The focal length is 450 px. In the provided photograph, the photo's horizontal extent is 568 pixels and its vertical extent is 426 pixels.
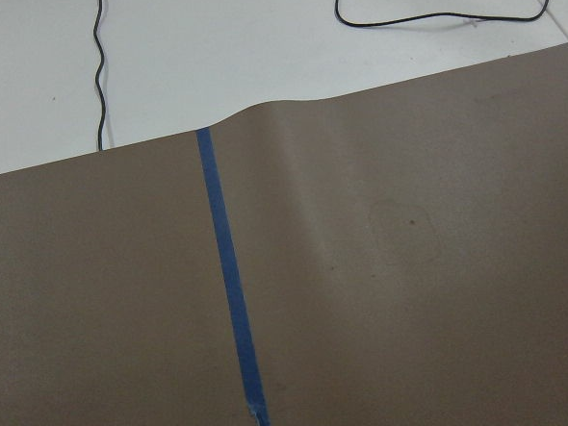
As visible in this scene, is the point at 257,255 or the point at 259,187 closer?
the point at 257,255

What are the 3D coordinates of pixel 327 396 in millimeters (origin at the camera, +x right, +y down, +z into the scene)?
(24, 101, 243)

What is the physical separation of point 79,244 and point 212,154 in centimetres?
10.9

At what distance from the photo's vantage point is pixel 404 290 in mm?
268

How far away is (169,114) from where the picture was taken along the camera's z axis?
485mm

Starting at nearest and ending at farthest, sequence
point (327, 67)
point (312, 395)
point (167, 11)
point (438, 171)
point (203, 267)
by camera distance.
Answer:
point (312, 395)
point (203, 267)
point (438, 171)
point (327, 67)
point (167, 11)

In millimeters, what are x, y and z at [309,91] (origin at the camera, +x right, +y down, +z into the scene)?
(28, -132, 488)

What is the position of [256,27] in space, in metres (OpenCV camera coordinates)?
(-0.033, -0.223, 0.543)

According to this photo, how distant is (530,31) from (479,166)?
306mm

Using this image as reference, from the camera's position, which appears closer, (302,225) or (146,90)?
(302,225)

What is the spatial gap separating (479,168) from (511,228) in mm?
47

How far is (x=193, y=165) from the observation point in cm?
32.3

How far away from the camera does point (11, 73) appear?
21.02 inches

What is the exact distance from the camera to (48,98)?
51.0cm

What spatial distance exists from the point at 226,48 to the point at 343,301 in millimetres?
373

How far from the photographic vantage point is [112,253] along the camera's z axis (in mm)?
295

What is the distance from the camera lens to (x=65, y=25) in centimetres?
56.8

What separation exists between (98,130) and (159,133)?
0.221ft

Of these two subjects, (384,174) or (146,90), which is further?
(146,90)

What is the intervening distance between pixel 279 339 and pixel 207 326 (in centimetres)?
4.4

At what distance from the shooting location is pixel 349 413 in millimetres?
238

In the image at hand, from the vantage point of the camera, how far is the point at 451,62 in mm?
494

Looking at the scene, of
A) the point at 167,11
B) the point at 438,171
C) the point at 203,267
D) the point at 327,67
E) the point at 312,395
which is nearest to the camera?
the point at 312,395
